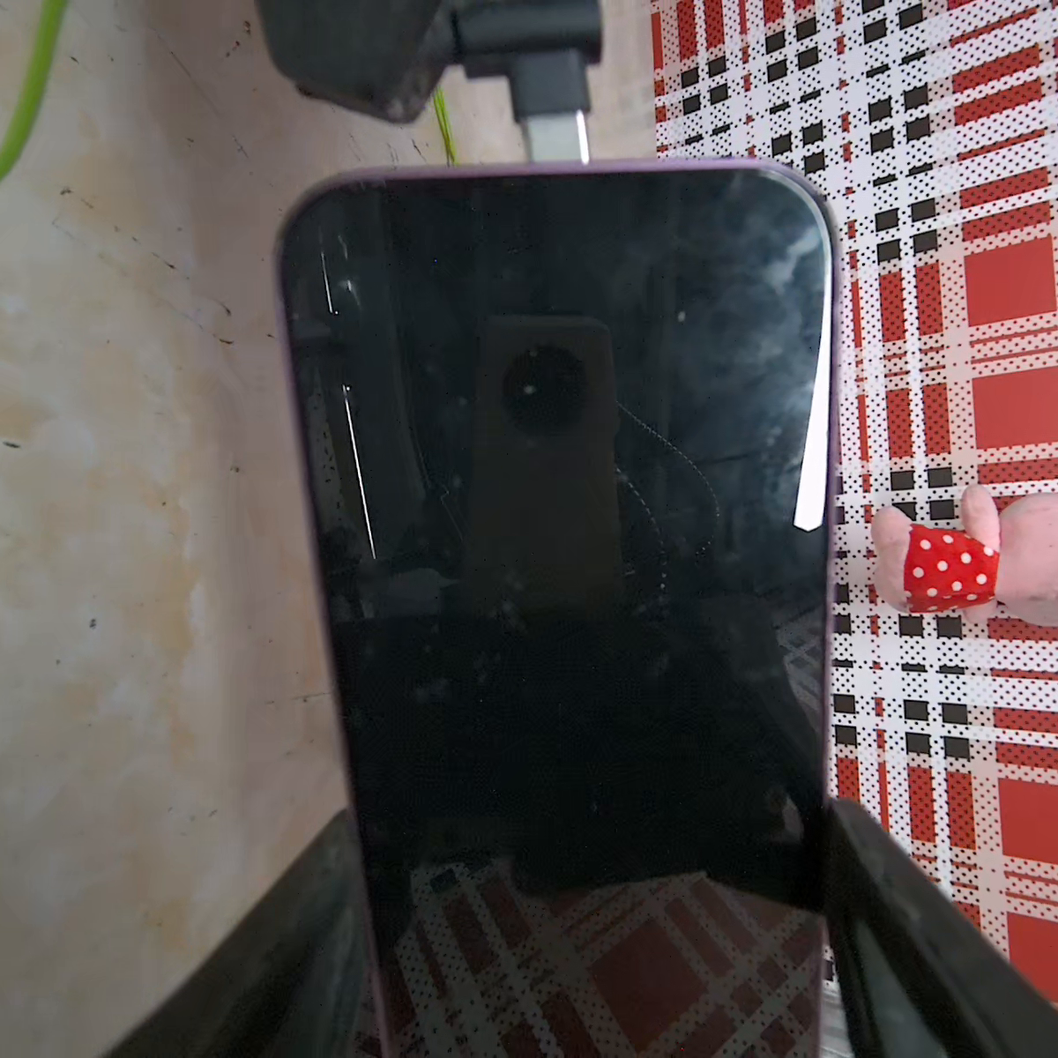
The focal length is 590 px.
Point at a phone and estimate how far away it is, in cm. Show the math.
Location: (559, 339)
Edges: (323, 608), (828, 608)
Apparent size = 828 − 323 = 505 px
Physical size ≈ 7.3 cm
Depth = focal length × physical size / apparent size = 590 × 7.3 / 505 = 8.5 cm
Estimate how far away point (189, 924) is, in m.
0.196
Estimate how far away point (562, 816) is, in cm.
9.0
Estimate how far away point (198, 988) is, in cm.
6.1
